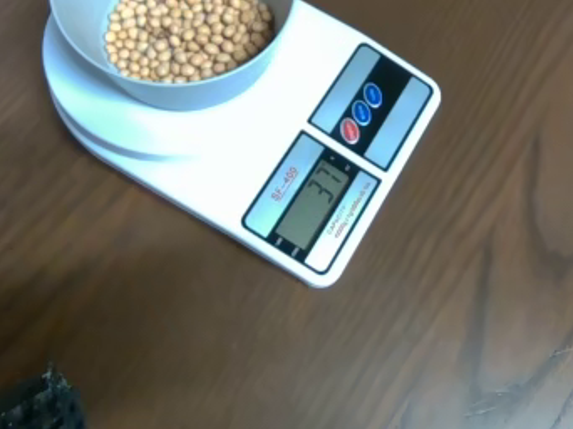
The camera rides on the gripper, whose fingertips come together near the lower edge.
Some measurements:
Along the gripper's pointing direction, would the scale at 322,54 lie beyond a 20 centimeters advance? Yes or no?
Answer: Yes
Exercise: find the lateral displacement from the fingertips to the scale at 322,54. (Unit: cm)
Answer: left: 1.0
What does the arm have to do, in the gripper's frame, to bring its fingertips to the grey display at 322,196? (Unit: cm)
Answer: left: 0.9 / down: 5.4 / forward: 21.4
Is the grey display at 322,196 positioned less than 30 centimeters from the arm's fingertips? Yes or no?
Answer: Yes
